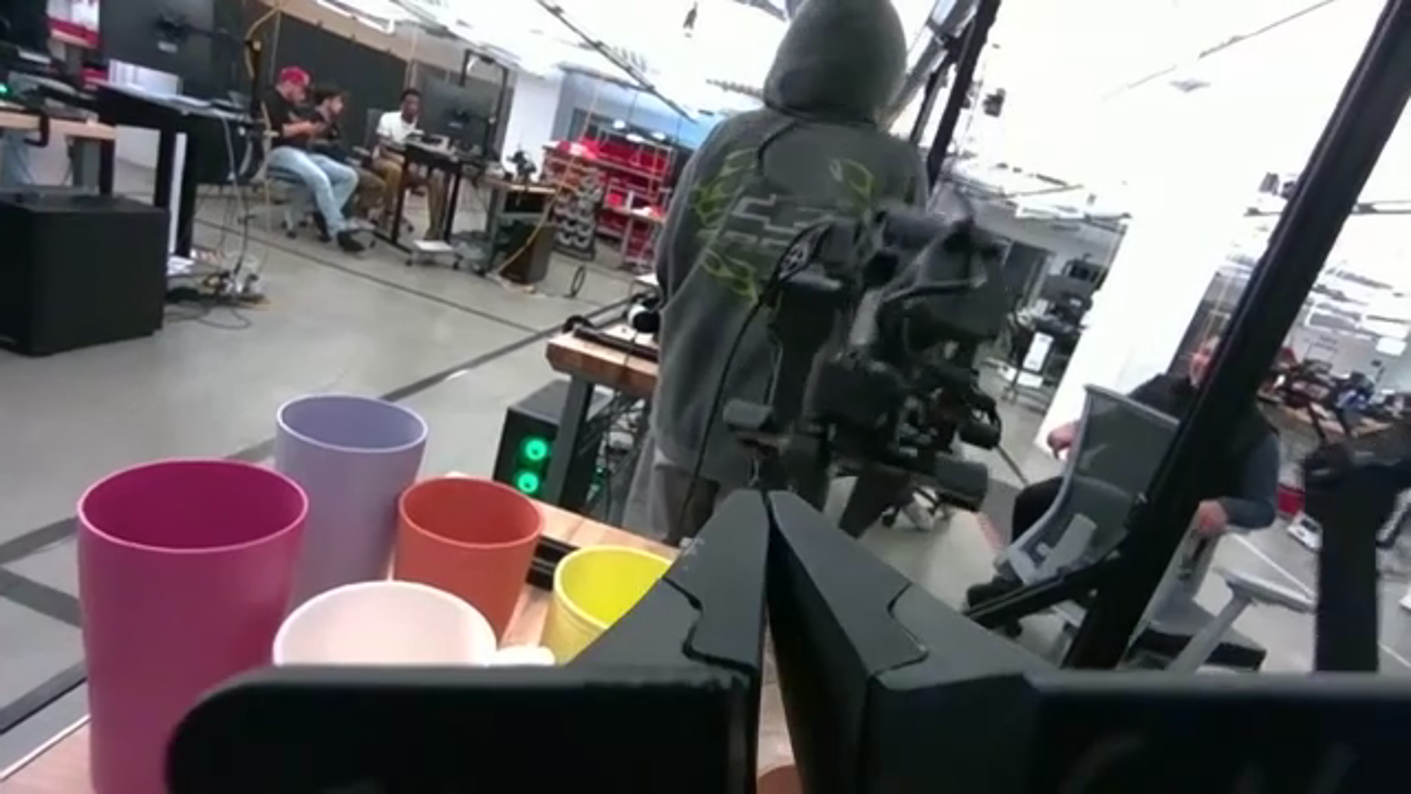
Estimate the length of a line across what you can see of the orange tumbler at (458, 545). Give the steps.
True size ≈ 7.0 cm
Endpoints: (401, 525), (527, 570)
Apparent size = √((527 − 401)² + (570 − 525)²) = 134 px
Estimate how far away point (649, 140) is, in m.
5.224
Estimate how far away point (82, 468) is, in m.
2.197
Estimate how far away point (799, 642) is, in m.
0.083
